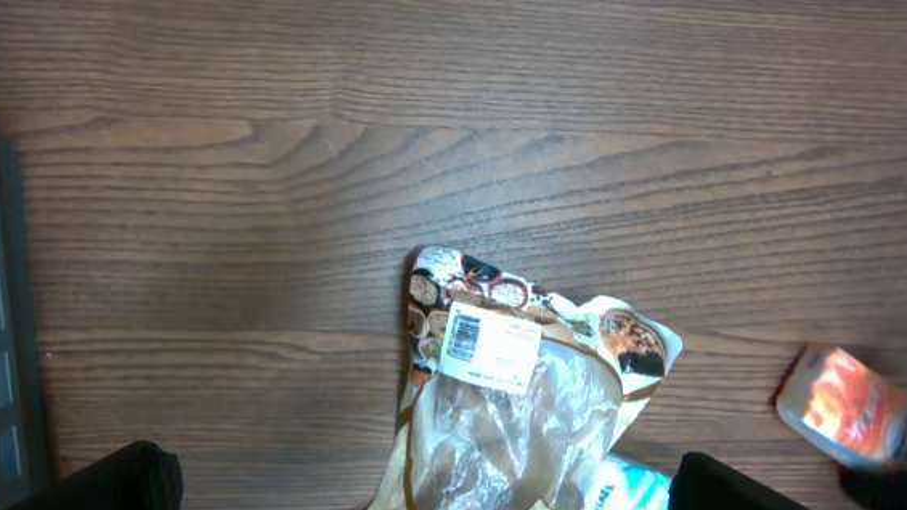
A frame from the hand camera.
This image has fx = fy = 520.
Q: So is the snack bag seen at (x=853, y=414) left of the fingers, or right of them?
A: Right, no doubt.
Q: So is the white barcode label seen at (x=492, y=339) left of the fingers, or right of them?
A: Right, no doubt.
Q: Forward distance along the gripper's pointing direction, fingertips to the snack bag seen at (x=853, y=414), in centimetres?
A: Around 17.6 centimetres forward.
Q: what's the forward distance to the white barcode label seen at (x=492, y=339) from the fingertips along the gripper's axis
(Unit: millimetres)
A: The white barcode label seen at (x=492, y=339) is 161 millimetres ahead.
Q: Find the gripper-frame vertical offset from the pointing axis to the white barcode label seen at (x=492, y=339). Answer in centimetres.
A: The up/down move of the end effector in its own frame that lines it up with the white barcode label seen at (x=492, y=339) is 6.9 centimetres down.
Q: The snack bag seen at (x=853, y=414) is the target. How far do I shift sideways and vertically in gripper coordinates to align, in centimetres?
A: The sideways and vertical offset from the gripper's axis to the snack bag seen at (x=853, y=414) is 26.0 centimetres right and 13.2 centimetres down.
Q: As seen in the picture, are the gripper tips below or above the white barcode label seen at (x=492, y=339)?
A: In the picture, the gripper tips are below the white barcode label seen at (x=492, y=339).
